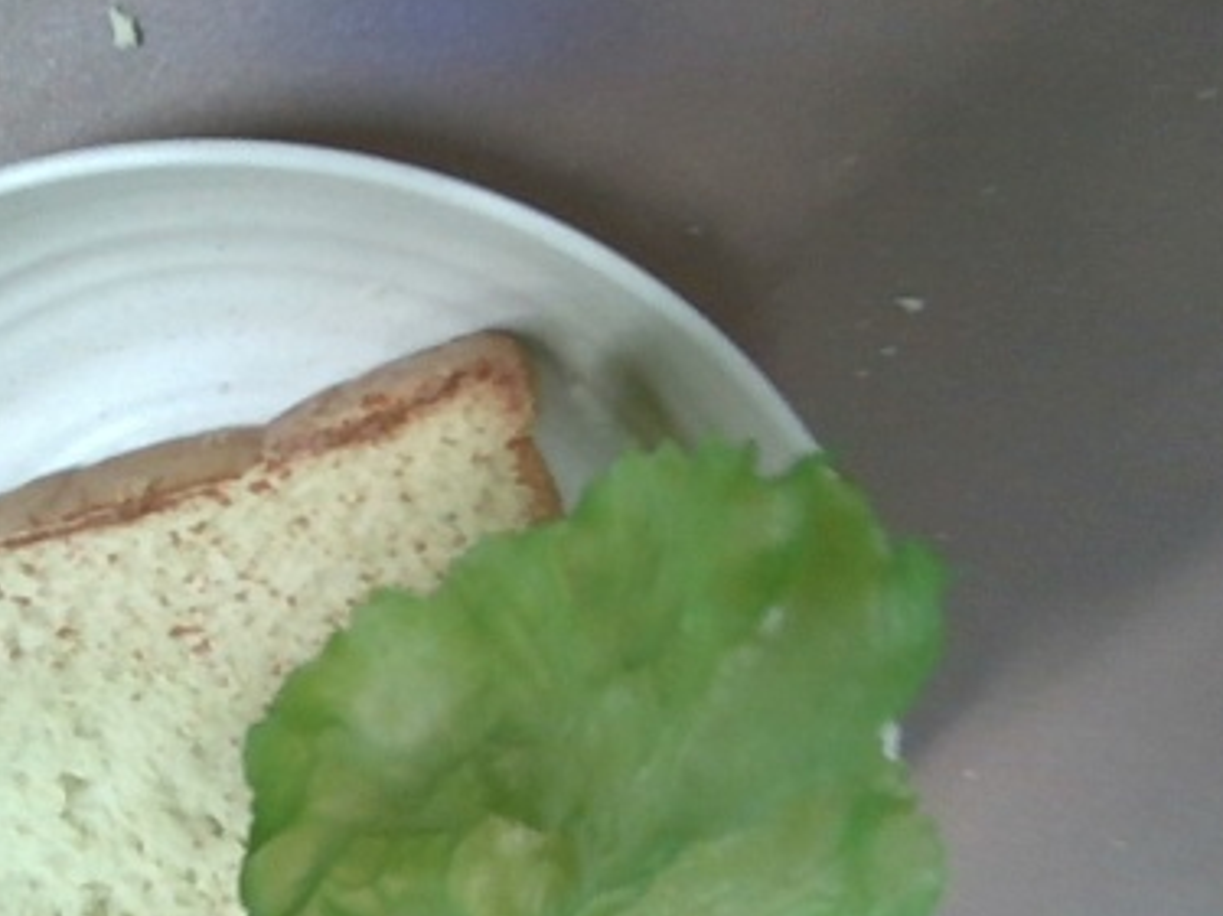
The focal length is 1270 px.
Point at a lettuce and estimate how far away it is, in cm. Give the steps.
Pixel: (582, 777)
Opposite edges: (256, 788), (911, 788)
Size in pixels = 911 − 256 = 655 px
Real size ≈ 8.0 cm
Depth = focal length × real size ÷ size in pixels = 1270 × 8.0 ÷ 655 = 15.5 cm
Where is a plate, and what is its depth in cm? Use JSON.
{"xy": [66, 311], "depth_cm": 17.6}
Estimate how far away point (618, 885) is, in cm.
14.9
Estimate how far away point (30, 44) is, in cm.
17.4
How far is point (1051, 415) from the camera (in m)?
0.208
